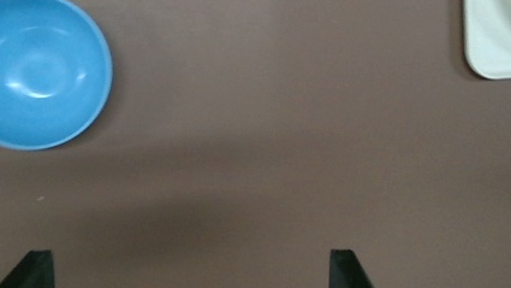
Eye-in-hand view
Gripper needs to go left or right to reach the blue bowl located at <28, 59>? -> left
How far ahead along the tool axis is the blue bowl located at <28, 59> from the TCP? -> 27.3 centimeters
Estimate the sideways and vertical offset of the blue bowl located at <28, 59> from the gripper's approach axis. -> 17.1 centimeters left; 6.1 centimeters up
